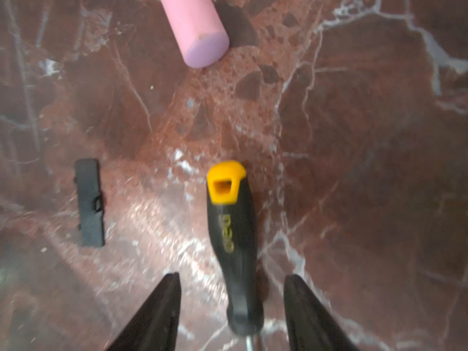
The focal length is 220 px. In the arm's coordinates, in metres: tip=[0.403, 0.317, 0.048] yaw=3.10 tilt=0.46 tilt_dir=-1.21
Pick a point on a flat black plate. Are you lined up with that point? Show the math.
Flat black plate: at (89, 203)
Where the gripper would land: (237, 265)
Error right in the picture ≈ -0.108 m
Error up in the picture ≈ 0.019 m
Picture right, in the arm's axes = (cos(yaw), sin(yaw)) = (cos(3.10), sin(3.10)) = (-0.999, 0.042)
Picture up, in the arm's axes = (-sin(yaw), cos(yaw)) = (-0.042, -0.999)
Move = error right × picture right + error up × picture up = -0.108 × (-0.999, 0.042) + 0.019 × (-0.042, -0.999) = (0.107, -0.024) m
New position = tip + move = (0.403, 0.317) + (0.107, -0.024) = (0.510, 0.293) m
Length of the move = √(0.107² + (-0.024)²) = 0.110 m
Lined up (within 0.02 m)? 0.110 ≥ 0.02, so no
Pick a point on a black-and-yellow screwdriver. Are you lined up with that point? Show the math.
Black-and-yellow screwdriver: at (231, 225)
Where the gripper would land: (237, 265)
Error right in the picture ≈ -0.003 m
Error up in the picture ≈ 0.020 m
Picture right, in the arm's axes = (cos(yaw), sin(yaw)) = (cos(3.10), sin(3.10)) = (-0.999, 0.042)
Picture up, in the arm's axes = (-sin(yaw), cos(yaw)) = (-0.042, -0.999)
Move = error right × picture right + error up × picture up = -0.003 × (-0.999, 0.042) + 0.020 × (-0.042, -0.999) = (0.002, -0.020) m
New position = tip + move = (0.403, 0.317) + (0.002, -0.020) = (0.405, 0.297) m
Length of the move = √(0.002² + (-0.020)²) = 0.02010 m
Lined up (within 0.02 m)? 0.02010 ≥ 0.02, so no
